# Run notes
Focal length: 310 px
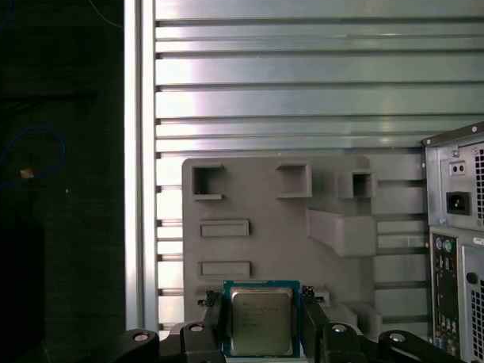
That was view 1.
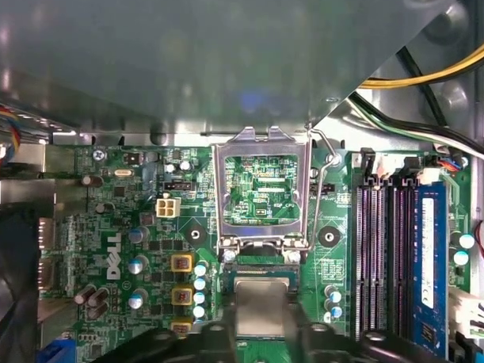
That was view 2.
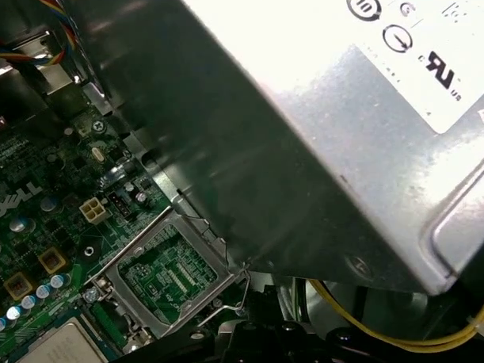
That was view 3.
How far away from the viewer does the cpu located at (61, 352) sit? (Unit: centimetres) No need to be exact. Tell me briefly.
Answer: Looks like 15 cm.
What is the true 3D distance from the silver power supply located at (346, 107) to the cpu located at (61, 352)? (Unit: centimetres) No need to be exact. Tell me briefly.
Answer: Just about 17 cm.
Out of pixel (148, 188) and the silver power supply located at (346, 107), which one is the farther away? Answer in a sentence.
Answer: Pixel (148, 188) is deeper.
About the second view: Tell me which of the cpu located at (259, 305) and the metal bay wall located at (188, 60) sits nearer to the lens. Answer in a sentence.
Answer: It's the metal bay wall.
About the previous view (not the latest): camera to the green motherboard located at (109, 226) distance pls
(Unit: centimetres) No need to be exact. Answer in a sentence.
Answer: That's 18 cm.
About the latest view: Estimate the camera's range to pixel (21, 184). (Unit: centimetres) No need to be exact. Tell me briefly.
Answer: Roughly 17 cm.
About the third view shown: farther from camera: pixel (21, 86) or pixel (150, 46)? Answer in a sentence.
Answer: Pixel (21, 86) is further away.
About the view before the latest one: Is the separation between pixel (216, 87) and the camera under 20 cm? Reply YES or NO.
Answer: YES
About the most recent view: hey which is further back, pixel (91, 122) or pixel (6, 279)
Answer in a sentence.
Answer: Pixel (91, 122) is further.
